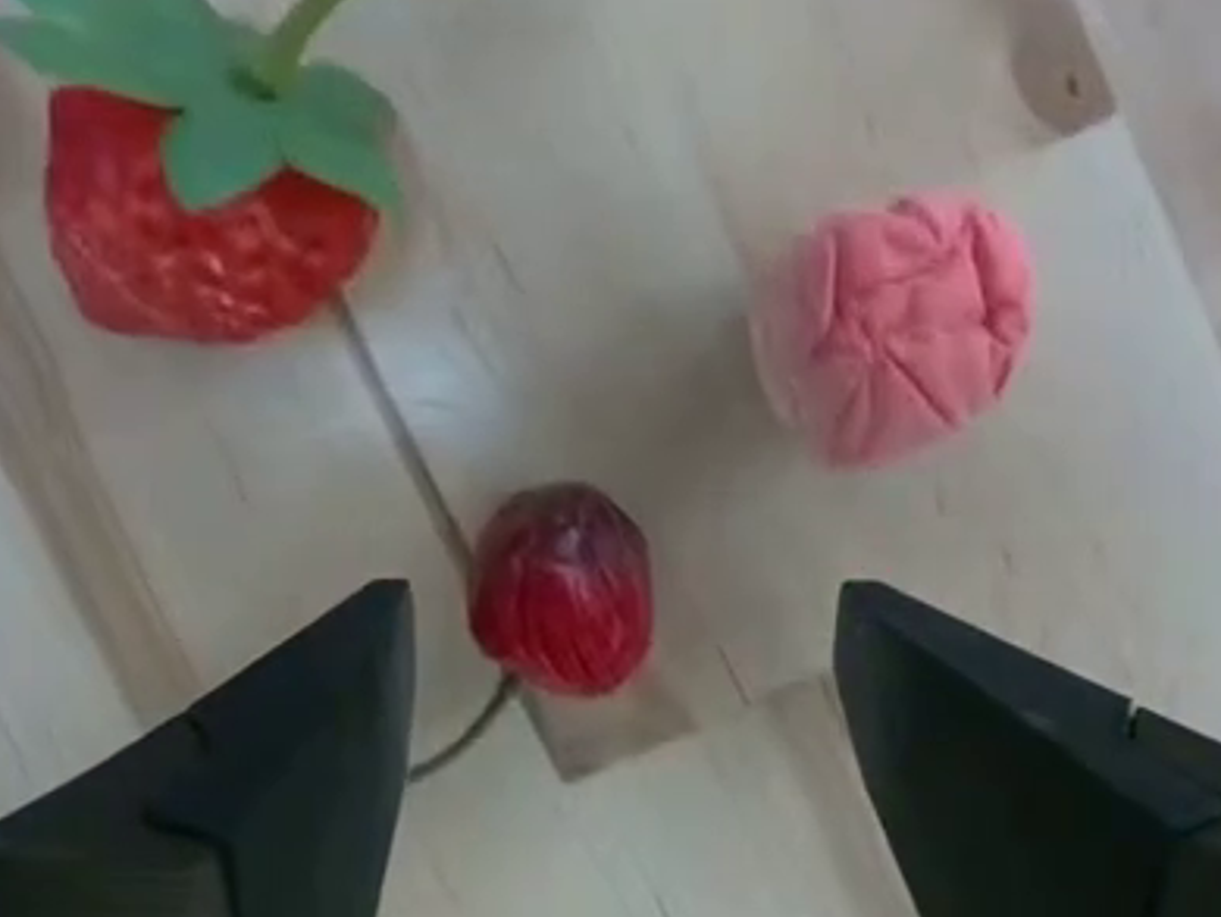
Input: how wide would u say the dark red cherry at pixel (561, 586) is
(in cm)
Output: 2 cm
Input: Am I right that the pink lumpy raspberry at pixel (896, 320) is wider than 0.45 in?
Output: Yep
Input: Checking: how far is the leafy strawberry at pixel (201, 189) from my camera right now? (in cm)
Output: 8 cm
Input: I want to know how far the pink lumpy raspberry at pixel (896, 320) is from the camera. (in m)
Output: 0.09 m
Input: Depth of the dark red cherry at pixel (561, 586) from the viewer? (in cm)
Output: 11 cm
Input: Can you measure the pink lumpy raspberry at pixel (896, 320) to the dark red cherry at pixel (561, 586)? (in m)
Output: 0.04 m
